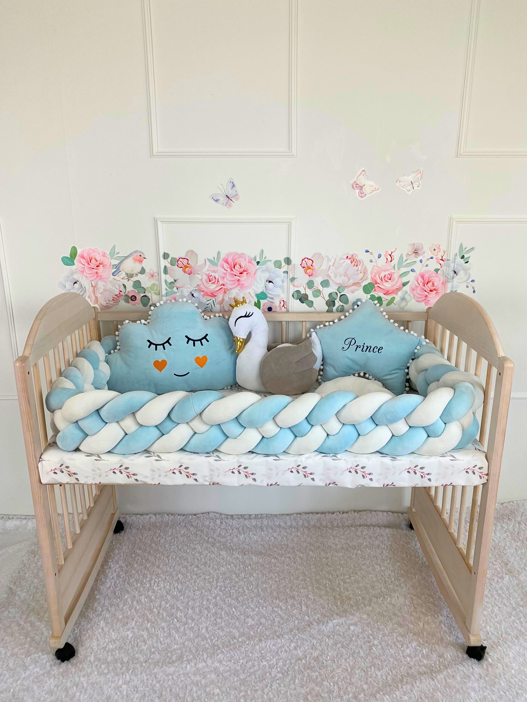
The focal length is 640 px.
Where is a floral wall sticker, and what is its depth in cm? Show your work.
Location: (269, 279)
Edges: (61, 279), (471, 279)
Size in the image = 471 − 61 = 410 px
Physical size ≈ 139.0 cm
Distance from the camera = focal length × physical size ÷ size in the image = 640 × 139.0 ÷ 410 = 217.0 cm
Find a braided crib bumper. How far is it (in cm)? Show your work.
Location: (274, 415)
Edges: (53, 419), (481, 401)
Size in the image = √((481 − 53)² + (419 − 401)²) = 428 px
Physical size ≈ 107.7 cm
Distance from the camera = focal length × physical size ÷ size in the image = 640 × 107.7 ÷ 428 = 161.0 cm
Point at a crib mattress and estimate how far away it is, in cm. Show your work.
Location: (263, 470)
Edges: (38, 467), (485, 470)
Size in the image = √((485 − 38)² + (470 − 467)²) = 447 px
Physical size ≈ 114.0 cm
Distance from the camera = focal length × physical size ÷ size in the image = 640 × 114.0 ÷ 447 = 163.2 cm
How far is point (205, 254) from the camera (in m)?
2.152
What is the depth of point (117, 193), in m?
2.100
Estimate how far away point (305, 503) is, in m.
2.394
